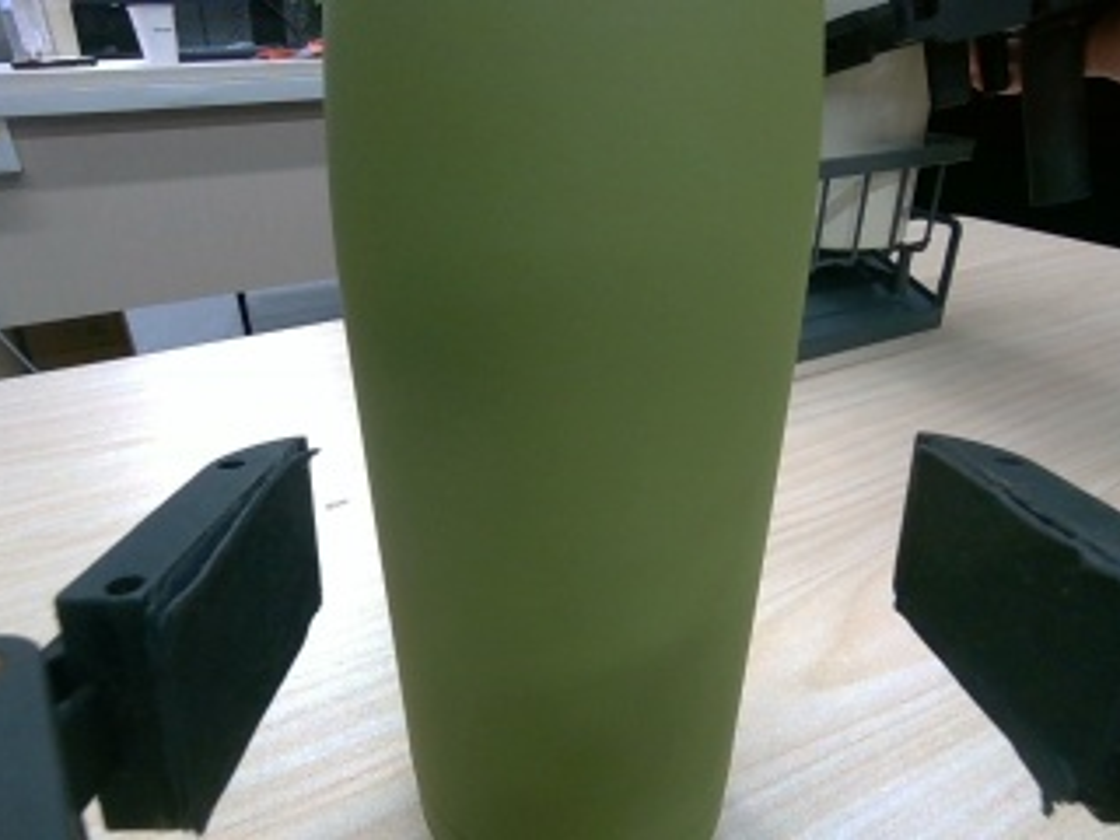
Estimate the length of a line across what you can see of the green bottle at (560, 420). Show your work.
True size: about 6.1 cm
Opposite edges: (362, 420), (785, 420)
Size in the image = 785 - 362 = 423 px
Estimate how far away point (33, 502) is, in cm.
29.5
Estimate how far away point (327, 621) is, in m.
0.234
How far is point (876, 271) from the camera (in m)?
0.452
